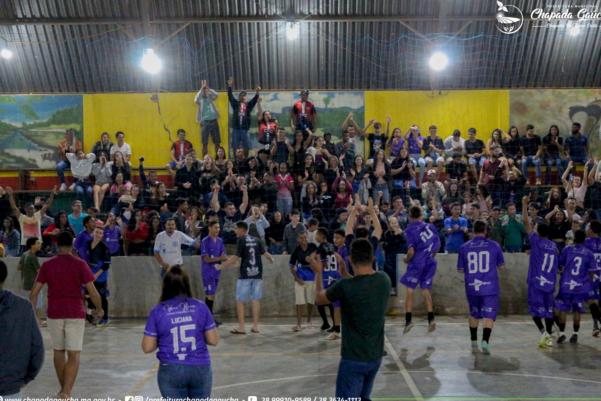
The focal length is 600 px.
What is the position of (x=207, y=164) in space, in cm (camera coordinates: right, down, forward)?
(-237, -92, 1534)

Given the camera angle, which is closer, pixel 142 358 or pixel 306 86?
pixel 142 358

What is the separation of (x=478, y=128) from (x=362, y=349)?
1549 cm

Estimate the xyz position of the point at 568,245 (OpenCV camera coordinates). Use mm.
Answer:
(4845, 808, 10782)

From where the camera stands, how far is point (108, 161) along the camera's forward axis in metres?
16.7

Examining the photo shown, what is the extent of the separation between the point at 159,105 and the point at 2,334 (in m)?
14.8

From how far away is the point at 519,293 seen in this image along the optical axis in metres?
13.4

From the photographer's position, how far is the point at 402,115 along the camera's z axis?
19070mm

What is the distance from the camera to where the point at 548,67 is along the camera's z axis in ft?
67.4

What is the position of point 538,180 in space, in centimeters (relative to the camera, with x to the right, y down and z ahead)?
(662, -56, 1660)

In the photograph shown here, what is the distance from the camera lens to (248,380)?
7.86m

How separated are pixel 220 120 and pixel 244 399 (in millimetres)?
12498

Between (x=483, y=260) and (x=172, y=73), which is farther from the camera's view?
(x=172, y=73)

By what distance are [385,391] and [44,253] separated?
960 centimetres

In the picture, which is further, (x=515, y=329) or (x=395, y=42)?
(x=395, y=42)

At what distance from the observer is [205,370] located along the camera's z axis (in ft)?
15.5

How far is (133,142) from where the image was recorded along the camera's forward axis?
18.6m

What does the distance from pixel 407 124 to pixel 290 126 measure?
375 cm

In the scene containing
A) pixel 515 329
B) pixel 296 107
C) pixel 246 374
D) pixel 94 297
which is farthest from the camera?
pixel 296 107

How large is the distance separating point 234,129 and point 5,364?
13280 millimetres

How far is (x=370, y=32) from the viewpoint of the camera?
791 inches

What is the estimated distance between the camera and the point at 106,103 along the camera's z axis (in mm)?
18920

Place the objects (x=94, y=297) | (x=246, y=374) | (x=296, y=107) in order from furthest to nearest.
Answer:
(x=296, y=107), (x=246, y=374), (x=94, y=297)
